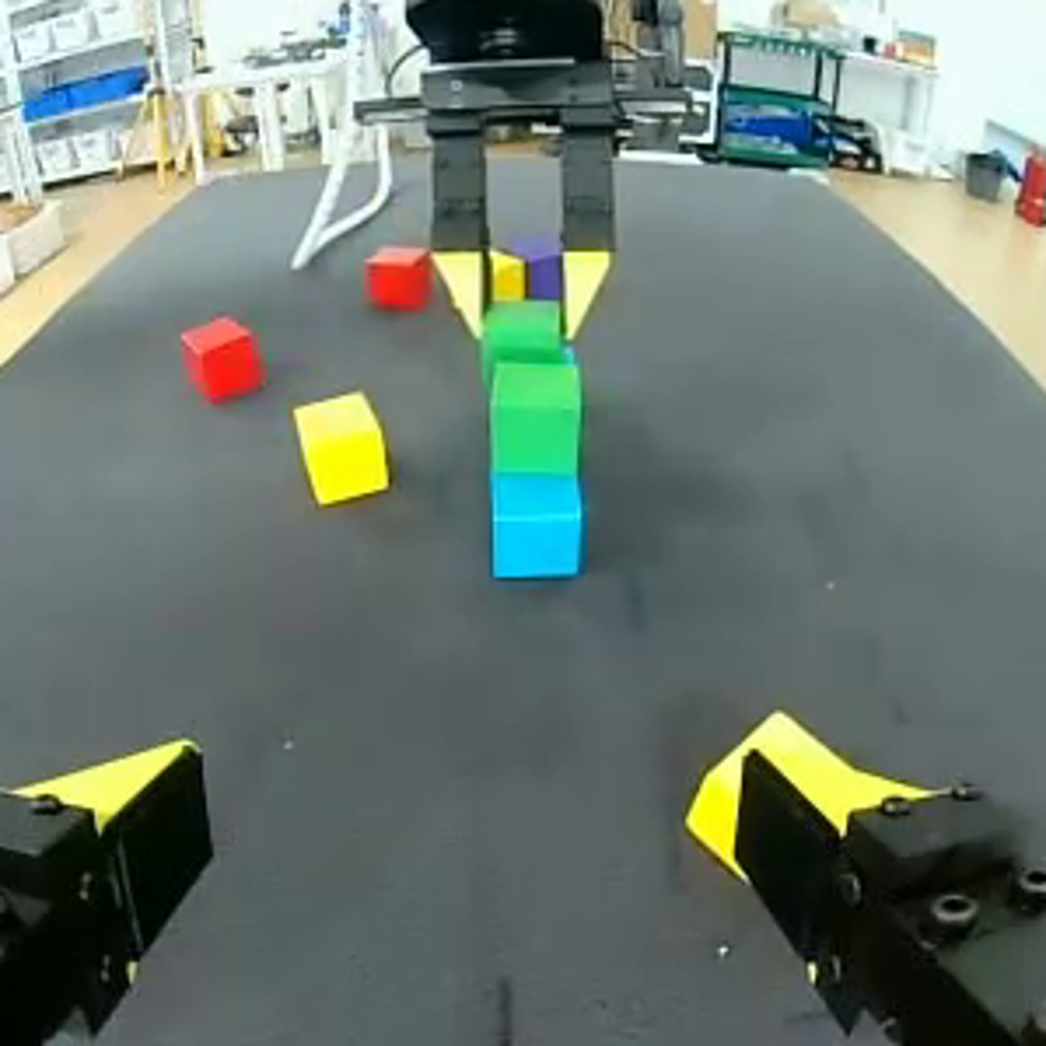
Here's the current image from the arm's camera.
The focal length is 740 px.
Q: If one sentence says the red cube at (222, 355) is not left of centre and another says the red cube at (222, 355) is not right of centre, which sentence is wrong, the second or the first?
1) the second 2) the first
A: 2
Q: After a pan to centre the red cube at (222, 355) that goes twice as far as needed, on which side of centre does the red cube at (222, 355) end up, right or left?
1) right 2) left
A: 1
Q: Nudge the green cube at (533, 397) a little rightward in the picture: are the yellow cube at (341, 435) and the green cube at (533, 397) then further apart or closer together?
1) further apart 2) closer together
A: 1
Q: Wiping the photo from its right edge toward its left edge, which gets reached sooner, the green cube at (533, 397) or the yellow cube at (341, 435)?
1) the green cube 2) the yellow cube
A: 1
